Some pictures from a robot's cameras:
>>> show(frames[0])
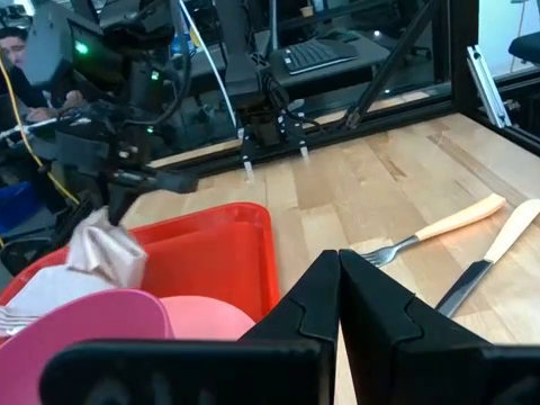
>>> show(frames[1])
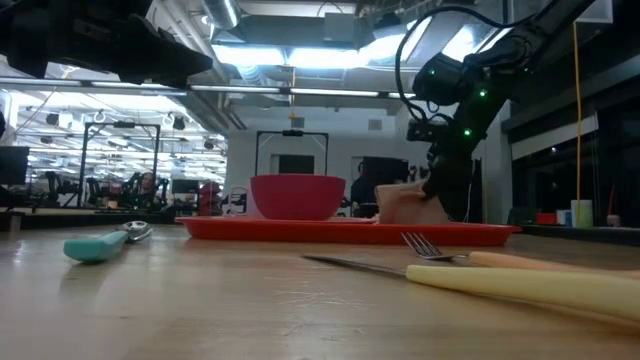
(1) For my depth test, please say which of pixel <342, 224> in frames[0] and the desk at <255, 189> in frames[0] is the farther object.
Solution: The desk at <255, 189> in frames[0]
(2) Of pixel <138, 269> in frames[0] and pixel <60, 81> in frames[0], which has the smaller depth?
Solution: Pixel <60, 81> in frames[0]
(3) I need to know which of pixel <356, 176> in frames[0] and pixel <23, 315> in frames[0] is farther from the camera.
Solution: Pixel <356, 176> in frames[0]
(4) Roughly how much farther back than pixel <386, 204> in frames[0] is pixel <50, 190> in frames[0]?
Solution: ~1.985 m
